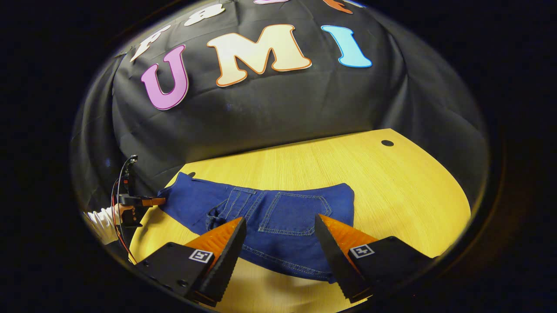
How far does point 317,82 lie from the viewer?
450 mm

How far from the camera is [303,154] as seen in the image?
1.652 ft

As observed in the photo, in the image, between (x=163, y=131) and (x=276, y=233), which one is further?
(x=163, y=131)

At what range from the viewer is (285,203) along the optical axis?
0.917ft

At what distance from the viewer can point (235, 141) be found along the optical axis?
58.4cm

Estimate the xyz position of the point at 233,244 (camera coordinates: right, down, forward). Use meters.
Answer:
(-0.039, 0.083, 0.096)

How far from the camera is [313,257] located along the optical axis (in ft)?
0.521

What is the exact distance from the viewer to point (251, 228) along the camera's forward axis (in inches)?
9.31

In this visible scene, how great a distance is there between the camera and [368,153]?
40.7 centimetres

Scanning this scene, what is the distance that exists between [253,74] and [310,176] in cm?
45.5

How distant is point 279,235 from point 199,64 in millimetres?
683

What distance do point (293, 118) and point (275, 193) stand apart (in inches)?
14.18

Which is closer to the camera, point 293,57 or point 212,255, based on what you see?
point 212,255

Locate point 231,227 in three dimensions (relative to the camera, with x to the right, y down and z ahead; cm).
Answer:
(-4.8, 7.8, 12.3)

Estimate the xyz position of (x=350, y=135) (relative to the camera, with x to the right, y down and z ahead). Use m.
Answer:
(0.313, -0.121, 0.558)

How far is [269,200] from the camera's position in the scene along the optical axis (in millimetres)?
299

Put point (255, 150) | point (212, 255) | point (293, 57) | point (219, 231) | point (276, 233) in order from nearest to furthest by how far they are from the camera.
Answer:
point (212, 255) < point (219, 231) < point (276, 233) < point (293, 57) < point (255, 150)

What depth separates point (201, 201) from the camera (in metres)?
0.354

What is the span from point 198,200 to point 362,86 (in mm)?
775

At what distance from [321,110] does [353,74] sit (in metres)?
0.240

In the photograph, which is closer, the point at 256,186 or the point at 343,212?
the point at 343,212

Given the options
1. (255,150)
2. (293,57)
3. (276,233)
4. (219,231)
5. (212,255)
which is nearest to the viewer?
(212,255)

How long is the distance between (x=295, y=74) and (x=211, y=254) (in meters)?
0.579
